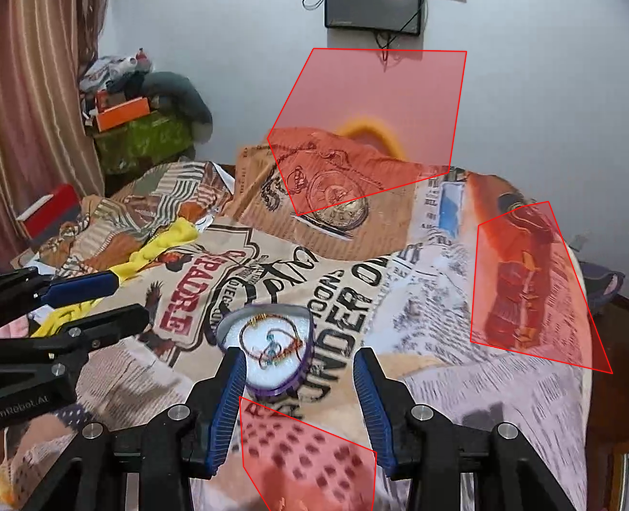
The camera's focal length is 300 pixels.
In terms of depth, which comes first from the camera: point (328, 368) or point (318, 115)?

point (328, 368)

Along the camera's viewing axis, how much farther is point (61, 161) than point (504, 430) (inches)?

44.7 inches

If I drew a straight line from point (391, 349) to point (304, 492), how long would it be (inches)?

6.6 inches

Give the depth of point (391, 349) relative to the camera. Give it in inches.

11.3 inches

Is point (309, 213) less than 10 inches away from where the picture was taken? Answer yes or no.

no

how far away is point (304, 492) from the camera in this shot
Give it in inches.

6.3 inches

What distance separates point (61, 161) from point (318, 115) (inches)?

58.4 inches

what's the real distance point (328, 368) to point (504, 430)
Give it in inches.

9.3 inches

